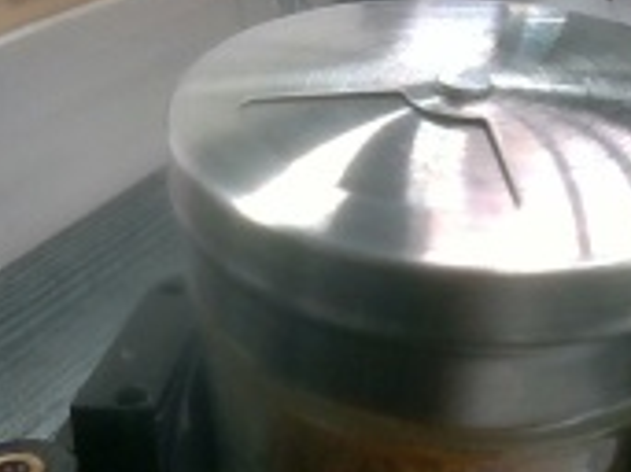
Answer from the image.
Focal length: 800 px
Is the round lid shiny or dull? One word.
Shiny

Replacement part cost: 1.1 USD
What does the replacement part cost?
1.1 USD

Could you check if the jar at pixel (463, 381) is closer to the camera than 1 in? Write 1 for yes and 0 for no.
0

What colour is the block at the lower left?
The block is black.

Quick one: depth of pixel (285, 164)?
2.4 in.

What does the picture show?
A close view of a round container with a shiny metal lid, with a dark block beside it on a grey surface.

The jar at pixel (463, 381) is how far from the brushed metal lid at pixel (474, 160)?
0.7 in.

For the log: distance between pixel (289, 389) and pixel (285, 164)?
0.7 in.

